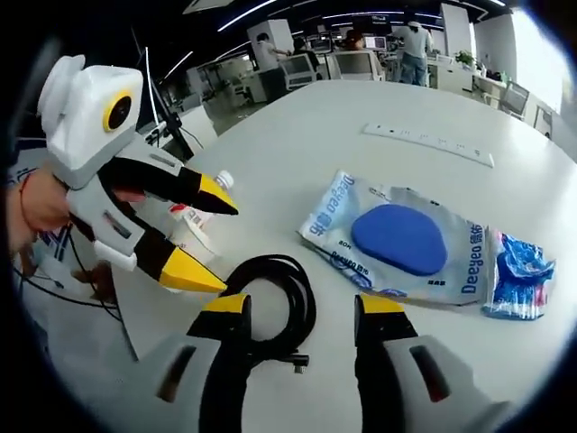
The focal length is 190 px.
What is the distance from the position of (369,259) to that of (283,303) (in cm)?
9.8

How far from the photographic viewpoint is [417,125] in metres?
0.346

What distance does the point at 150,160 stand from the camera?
4.67 inches

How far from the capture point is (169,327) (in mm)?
169

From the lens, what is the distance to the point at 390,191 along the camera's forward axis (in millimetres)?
223

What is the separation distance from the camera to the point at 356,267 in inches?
6.82

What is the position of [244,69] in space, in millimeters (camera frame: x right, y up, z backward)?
(-1316, 3461, -3613)

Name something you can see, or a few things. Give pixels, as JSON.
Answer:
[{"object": "crumpled blue-and-white wrapper", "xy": [514, 275]}, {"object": "cable", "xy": [275, 298]}]

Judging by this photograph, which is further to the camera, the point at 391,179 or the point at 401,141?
the point at 401,141

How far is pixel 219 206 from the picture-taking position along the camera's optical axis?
0.166m

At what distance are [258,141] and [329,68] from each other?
3.477 metres

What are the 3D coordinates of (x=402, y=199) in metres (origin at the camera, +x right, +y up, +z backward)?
(0.129, 0.013, -0.210)

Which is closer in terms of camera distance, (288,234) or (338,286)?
(338,286)

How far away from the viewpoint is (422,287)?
0.141 metres

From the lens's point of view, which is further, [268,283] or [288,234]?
[288,234]

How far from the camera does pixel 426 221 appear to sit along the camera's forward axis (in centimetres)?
18.1

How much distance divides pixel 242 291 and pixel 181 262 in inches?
4.33

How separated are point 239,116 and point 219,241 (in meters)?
3.621
